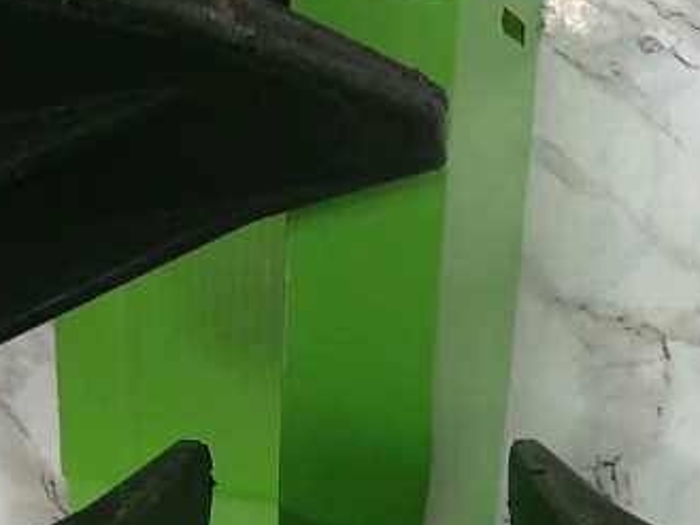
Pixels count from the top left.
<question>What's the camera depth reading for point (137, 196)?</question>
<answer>Around 0.110 meters.</answer>
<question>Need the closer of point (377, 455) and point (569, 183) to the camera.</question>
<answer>Point (377, 455).</answer>
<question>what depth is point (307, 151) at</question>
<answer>Around 0.108 meters.</answer>
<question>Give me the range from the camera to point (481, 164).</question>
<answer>Around 0.142 meters.</answer>
